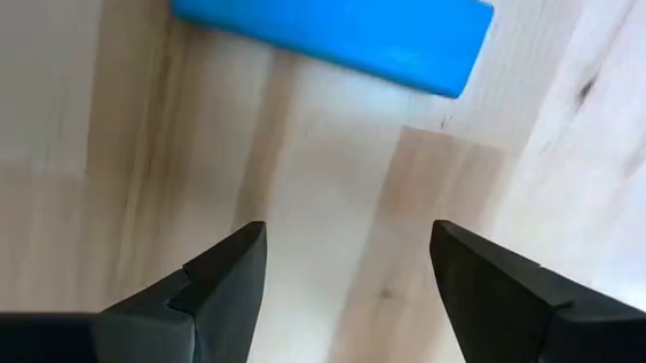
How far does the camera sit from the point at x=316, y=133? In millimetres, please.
107 mm

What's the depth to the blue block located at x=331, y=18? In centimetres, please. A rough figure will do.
9 cm

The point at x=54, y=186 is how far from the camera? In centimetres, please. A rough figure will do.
10 cm

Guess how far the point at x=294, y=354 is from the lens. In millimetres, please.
132 mm

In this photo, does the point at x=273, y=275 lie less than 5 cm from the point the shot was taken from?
No

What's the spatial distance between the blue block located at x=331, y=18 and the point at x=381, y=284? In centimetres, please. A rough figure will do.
9 cm

